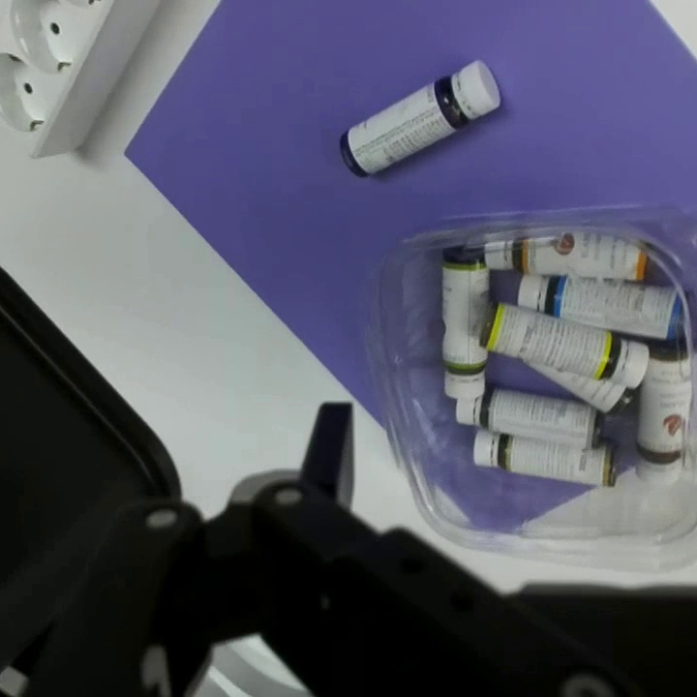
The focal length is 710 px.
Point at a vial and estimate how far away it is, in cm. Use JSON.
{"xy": [461, 98], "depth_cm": 31.7}
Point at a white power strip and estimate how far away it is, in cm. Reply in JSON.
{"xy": [65, 45], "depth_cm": 36.9}
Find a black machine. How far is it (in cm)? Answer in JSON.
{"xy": [9, 548], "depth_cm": 44.2}
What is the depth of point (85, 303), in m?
0.489
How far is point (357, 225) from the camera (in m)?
0.389
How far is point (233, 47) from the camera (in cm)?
36.6
